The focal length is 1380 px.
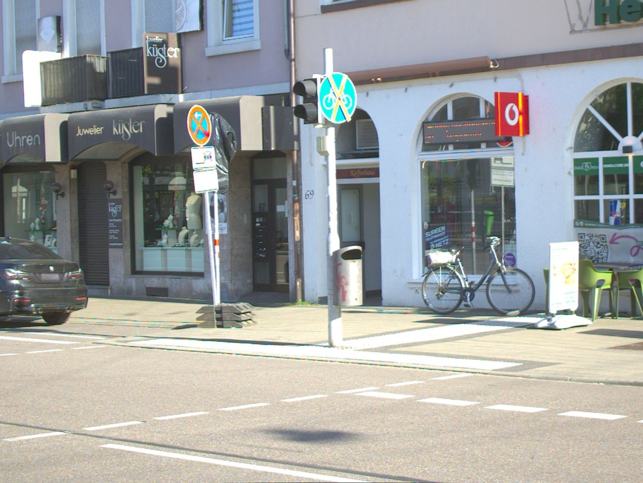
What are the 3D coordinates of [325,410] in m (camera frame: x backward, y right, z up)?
(-10.86, 0.03, -1.32)

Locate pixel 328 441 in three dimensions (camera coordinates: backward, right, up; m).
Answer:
(-9.35, 0.05, -1.35)

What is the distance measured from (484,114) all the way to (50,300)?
7425 millimetres

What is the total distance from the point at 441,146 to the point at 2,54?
12.6 metres

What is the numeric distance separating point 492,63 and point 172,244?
8.88 metres

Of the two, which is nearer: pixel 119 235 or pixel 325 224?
pixel 325 224

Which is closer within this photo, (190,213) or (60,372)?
(60,372)

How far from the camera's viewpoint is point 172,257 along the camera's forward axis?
27.7 m

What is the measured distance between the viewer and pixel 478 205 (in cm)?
2447

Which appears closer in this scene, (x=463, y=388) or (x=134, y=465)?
(x=134, y=465)

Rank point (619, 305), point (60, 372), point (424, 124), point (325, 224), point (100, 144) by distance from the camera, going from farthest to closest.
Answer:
point (100, 144) > point (325, 224) > point (424, 124) > point (619, 305) > point (60, 372)

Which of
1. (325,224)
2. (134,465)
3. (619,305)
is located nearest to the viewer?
(134,465)

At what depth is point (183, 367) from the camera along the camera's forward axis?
14356mm

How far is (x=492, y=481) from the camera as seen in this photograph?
7847 mm

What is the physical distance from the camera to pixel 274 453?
902 centimetres

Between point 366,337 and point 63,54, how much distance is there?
1393 cm

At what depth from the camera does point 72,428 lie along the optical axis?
1020cm

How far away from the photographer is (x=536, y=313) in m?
19.4

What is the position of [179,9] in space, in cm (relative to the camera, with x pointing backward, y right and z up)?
(-2689, -277, 448)

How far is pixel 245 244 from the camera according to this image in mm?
25806

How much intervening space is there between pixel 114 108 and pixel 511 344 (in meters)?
12.6

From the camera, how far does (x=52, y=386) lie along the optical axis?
12.7 metres

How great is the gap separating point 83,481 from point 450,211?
1648 cm
